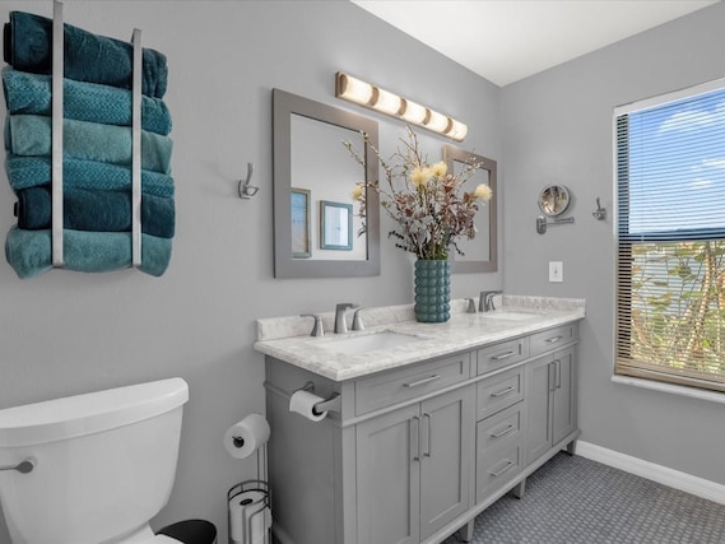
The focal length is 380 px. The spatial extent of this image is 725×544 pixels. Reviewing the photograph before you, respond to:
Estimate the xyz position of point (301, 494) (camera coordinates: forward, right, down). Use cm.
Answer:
(139, -22, 80)

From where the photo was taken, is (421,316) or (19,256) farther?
(421,316)

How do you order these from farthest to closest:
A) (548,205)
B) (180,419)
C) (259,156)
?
(548,205), (259,156), (180,419)

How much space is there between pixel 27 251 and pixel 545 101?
284 cm

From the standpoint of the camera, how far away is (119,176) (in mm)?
1182

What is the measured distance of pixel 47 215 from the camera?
1.07 meters

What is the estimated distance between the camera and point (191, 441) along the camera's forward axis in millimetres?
1430

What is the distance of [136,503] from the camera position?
1125 mm

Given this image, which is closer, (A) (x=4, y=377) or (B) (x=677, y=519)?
(A) (x=4, y=377)

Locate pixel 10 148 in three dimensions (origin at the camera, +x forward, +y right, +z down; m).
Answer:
(1.06, -0.94, -0.33)

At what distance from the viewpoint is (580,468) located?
224 centimetres

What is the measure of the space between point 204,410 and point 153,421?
1.04ft

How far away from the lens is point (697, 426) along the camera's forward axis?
1.98 meters

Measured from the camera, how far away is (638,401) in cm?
218

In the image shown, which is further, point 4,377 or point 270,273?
point 270,273

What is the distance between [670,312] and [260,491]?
228cm

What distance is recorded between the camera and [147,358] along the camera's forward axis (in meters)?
1.34

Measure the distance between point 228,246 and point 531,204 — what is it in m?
2.08

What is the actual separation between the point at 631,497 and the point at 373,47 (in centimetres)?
268

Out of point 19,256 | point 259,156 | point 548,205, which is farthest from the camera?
point 548,205

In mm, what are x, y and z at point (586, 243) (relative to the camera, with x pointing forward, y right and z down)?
(2373, 1415, -177)

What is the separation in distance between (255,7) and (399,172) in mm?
992

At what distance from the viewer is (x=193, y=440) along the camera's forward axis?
143cm
